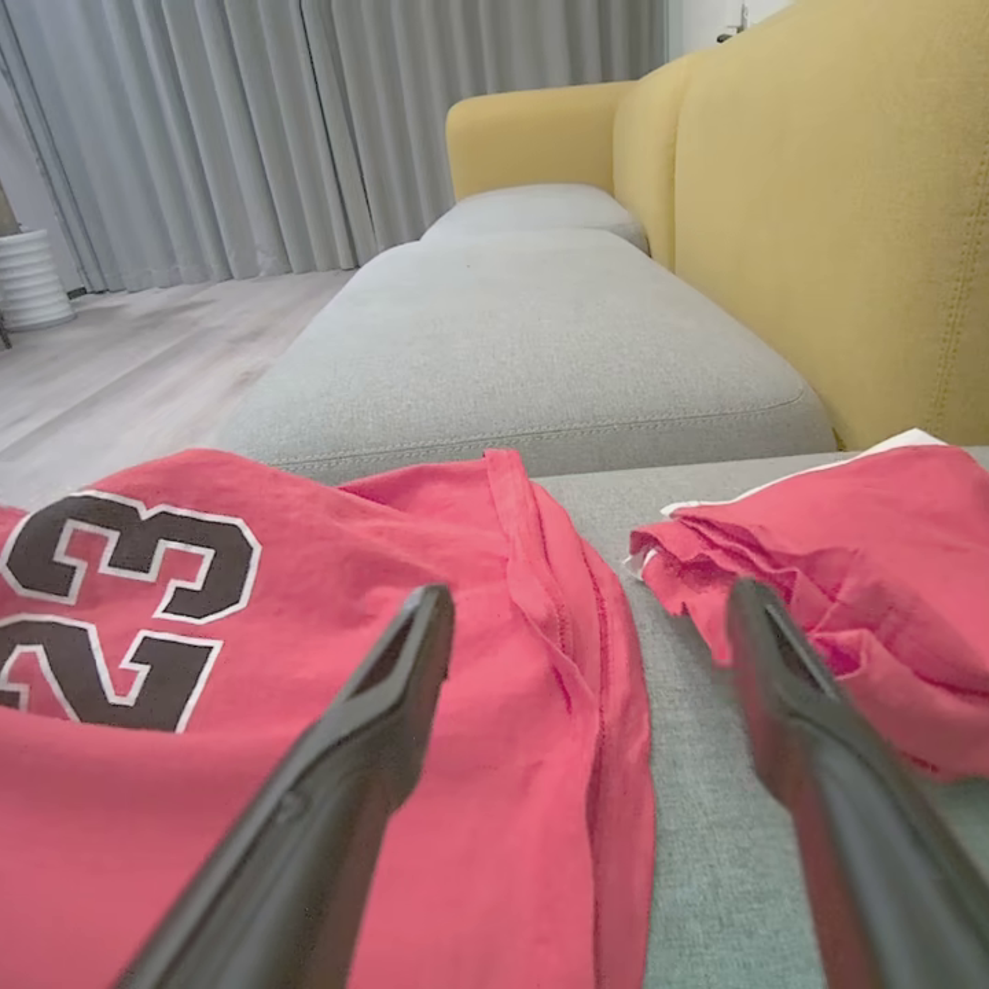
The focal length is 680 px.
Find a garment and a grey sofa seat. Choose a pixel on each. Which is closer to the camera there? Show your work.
Garment: pixel (14, 688), depth ≈ 21.3 cm
Grey sofa seat: pixel (521, 341), depth ≈ 64.7 cm
Depths: 21.3 < 64.7
Closer to the camera: garment
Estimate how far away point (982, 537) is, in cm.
24.8
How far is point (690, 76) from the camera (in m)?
1.330
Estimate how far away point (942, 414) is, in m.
0.512
